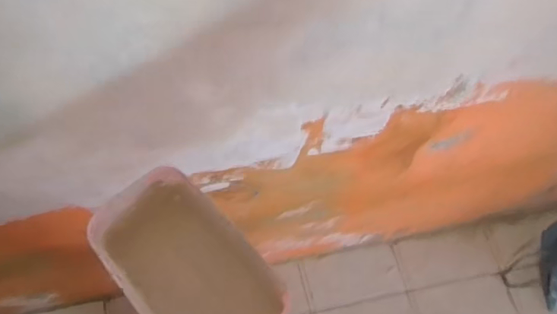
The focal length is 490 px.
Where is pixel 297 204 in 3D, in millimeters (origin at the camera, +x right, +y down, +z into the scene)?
(41, 104, 1073)

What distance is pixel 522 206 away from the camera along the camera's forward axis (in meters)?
1.541

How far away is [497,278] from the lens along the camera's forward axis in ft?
4.960

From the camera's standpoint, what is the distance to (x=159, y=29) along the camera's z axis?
499 millimetres

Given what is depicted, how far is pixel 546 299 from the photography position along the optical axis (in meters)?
1.504

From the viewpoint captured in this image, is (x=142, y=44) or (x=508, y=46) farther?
(x=508, y=46)

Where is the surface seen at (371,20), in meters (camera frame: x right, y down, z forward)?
(0.103, -0.151, 0.563)

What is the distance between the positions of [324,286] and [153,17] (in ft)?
3.764

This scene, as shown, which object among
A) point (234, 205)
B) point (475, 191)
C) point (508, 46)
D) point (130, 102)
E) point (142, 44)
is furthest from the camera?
point (475, 191)

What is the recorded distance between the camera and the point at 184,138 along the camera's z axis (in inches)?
27.27

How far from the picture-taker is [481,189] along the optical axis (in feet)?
4.444

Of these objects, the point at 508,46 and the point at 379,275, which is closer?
the point at 508,46

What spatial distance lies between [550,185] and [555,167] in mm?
83

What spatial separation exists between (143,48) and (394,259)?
1205mm

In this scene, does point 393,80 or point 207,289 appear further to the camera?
point 393,80

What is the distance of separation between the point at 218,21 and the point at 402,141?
503 mm

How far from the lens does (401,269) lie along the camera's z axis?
1.513 meters

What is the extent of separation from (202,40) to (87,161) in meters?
0.283

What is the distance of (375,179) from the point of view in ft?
3.475

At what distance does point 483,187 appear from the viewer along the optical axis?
1.350m

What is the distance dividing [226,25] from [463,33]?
12.04 inches

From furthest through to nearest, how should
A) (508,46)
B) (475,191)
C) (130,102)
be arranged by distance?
(475,191) → (508,46) → (130,102)

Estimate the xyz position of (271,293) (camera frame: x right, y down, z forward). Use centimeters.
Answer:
(-0.7, 13.4, 47.0)
